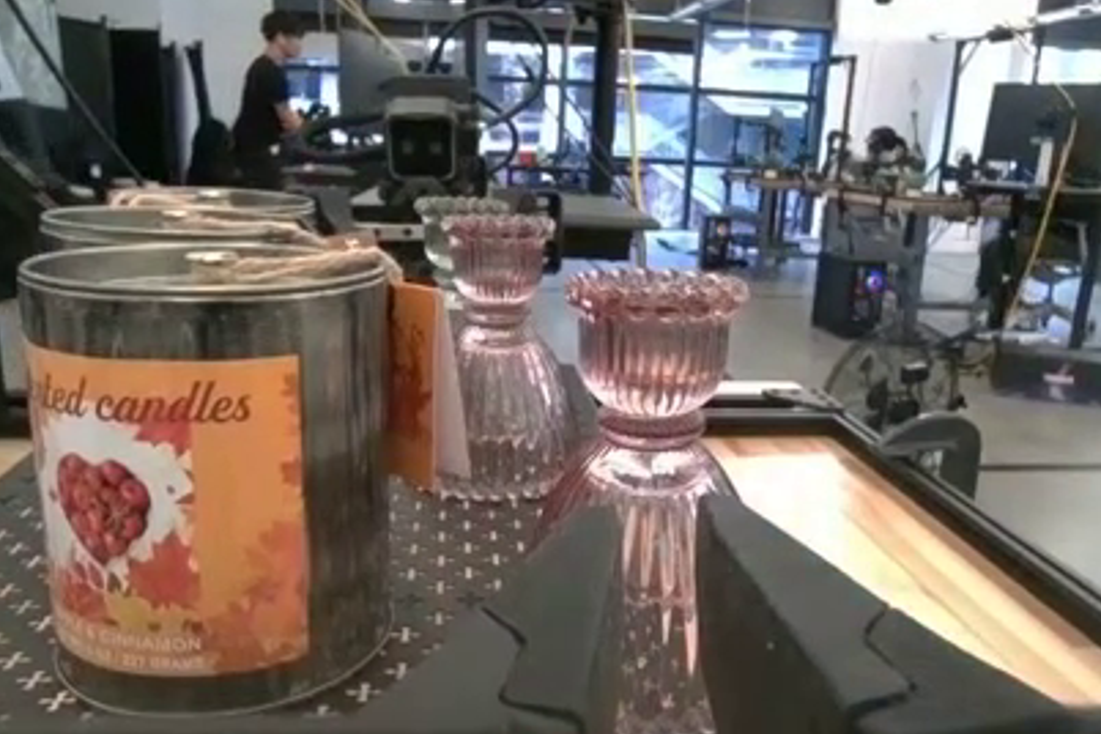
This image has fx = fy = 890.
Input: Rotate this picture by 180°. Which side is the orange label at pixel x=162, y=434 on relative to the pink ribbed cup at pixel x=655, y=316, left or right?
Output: right
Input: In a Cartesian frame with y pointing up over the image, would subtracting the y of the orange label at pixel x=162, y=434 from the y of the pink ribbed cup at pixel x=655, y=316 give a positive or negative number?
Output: positive
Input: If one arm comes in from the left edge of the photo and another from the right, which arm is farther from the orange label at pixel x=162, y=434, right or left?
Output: right
